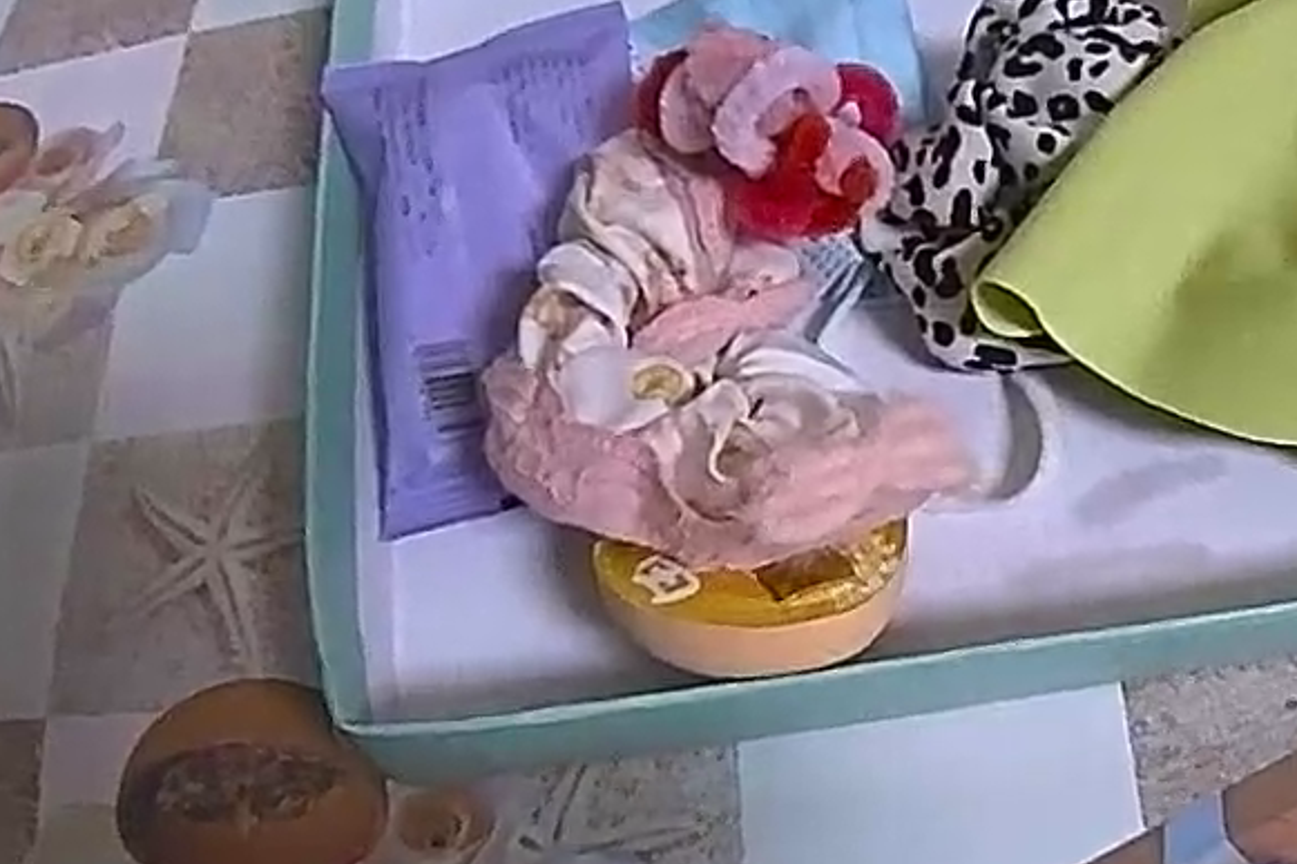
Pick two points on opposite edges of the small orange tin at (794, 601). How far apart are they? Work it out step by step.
Real span ≈ 4.4 cm
Edges: (612, 617), (903, 593)
Apparent span = √((903 - 612)² + (617 - 593)²) = 292 px
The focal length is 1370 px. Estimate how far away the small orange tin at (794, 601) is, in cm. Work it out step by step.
Depth = focal length × real span / apparent span = 1370 × 4.4 / 292 = 20.6 cm
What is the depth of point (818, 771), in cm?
22.9
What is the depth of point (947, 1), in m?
0.30
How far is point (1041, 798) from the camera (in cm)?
22.6
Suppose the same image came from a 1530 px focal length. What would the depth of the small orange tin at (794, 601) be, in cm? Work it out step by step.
Depth = focal length × real span / apparent span = 1530 × 4.4 / 292 = 23.1 cm
